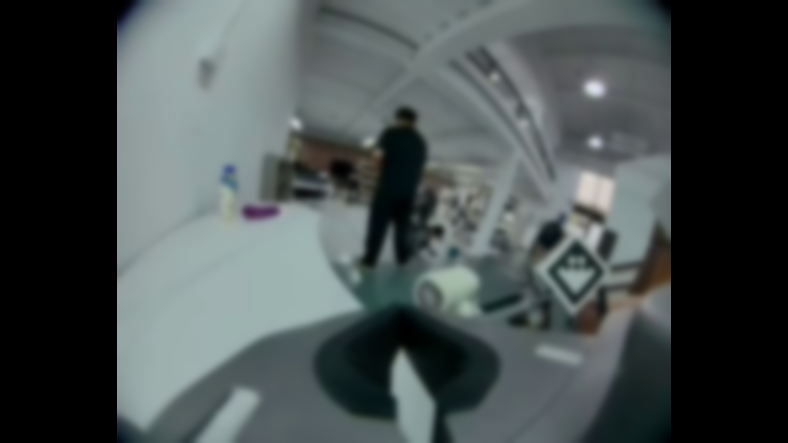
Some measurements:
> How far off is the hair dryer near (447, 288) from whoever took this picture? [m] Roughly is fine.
0.2 metres
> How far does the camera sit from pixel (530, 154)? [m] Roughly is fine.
2.8 metres
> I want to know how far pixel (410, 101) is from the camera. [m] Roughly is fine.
2.5 metres
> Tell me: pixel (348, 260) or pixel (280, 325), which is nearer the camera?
Pixel (280, 325)
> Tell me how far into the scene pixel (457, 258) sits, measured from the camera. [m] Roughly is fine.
2.8 metres
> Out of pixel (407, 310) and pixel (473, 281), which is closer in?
Pixel (407, 310)
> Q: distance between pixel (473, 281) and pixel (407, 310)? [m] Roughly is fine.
0.2 metres
